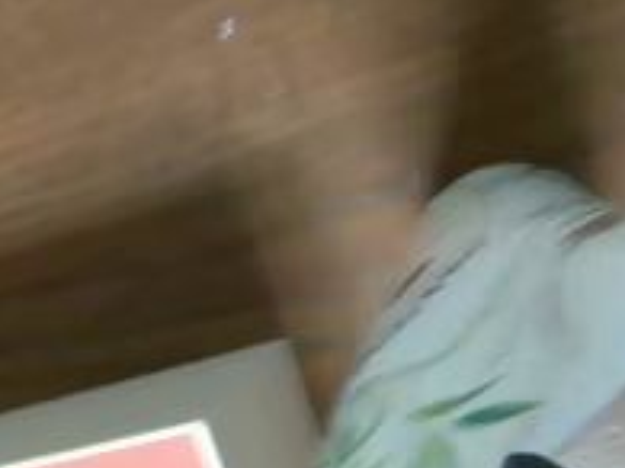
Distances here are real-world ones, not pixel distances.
From pixel column 91, row 8 to pixel column 472, row 14 it is 117 mm.
From the lens, pixel column 91, row 8 is about 333 mm away.
In camera coordinates, pixel column 17, row 277 has a depth of 349 mm.
Pixel column 84, row 72 lies at roughly 336 mm from the camera.
The scene depth at pixel column 171, row 117 is 333 mm.
